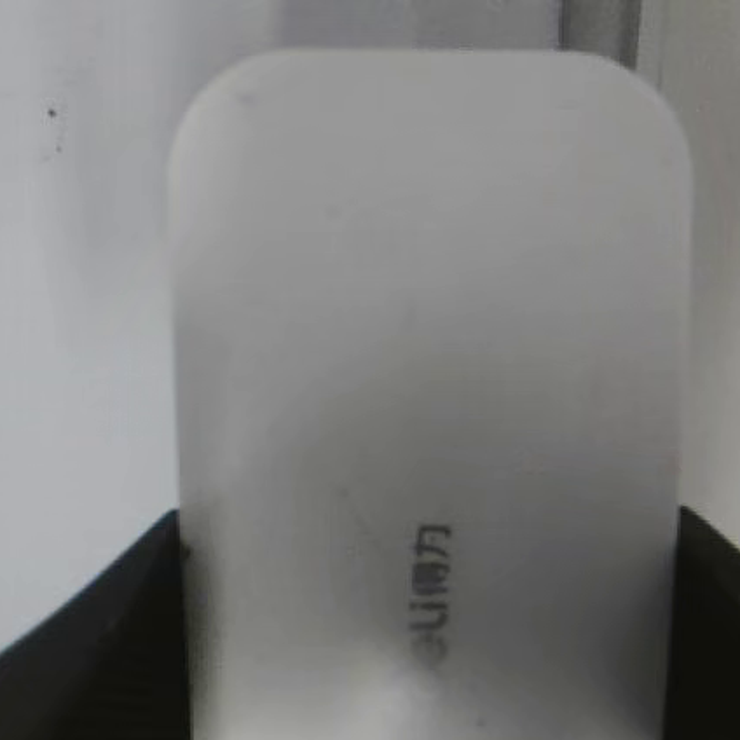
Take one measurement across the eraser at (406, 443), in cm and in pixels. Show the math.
True size ≈ 6.2 cm
Opposite edges: (180, 443), (676, 443)
Apparent size = 676 - 180 = 496 px
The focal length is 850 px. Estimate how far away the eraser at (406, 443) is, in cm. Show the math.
Depth = focal length × true size / apparent size = 850 × 6.2 / 496 = 10.6 cm
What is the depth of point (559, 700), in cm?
11.0
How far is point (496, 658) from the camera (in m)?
0.11
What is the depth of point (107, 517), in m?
0.18
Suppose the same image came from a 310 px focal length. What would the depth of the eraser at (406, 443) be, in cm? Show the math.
Depth = focal length × true size / apparent size = 310 × 6.2 / 496 = 3.9 cm
